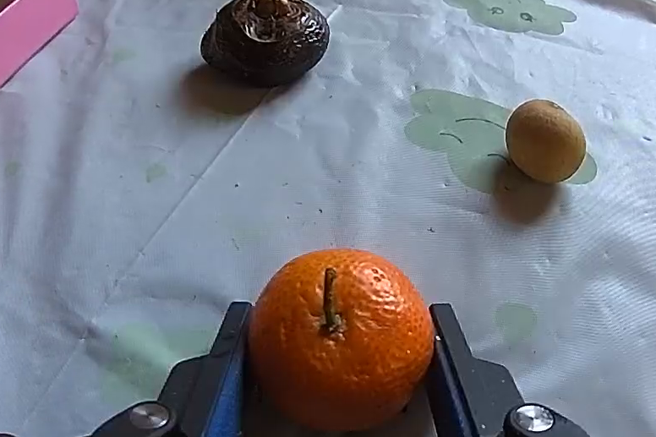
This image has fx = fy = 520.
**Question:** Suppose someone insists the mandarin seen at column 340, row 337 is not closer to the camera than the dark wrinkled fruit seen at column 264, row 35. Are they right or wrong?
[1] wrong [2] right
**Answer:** [1]

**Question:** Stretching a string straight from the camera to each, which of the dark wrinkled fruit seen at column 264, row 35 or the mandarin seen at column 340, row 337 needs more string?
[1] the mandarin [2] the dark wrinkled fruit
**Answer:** [2]

